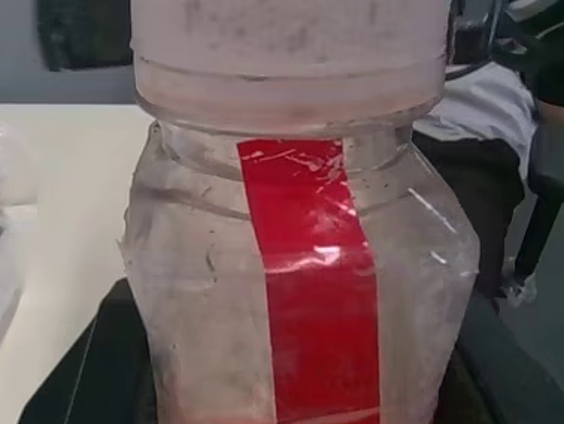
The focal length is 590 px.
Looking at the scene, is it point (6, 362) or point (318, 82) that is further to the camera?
point (6, 362)

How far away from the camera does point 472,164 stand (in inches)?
38.18

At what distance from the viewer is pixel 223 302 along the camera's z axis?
6.0 centimetres

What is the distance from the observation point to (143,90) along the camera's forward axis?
0.06m

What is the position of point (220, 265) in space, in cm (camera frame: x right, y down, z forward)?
(-0.6, 0.5, 6.0)

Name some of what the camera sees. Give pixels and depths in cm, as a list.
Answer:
- red label strip (311, 318): 5.9 cm

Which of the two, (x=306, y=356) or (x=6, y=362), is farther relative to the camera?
(x=6, y=362)

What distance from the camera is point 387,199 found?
0.06 metres

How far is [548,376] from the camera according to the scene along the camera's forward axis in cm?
6.5

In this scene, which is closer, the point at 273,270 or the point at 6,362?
the point at 273,270

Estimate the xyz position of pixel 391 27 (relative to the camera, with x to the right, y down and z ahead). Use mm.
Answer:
(11, -18, 59)

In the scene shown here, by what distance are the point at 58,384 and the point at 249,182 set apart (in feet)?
0.10

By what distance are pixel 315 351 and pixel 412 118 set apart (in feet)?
0.09

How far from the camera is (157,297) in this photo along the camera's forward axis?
6.4 centimetres

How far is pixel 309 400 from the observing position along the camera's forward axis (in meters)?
0.06

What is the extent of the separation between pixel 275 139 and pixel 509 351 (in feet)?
0.12

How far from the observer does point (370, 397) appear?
0.06m

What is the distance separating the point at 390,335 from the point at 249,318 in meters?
0.01
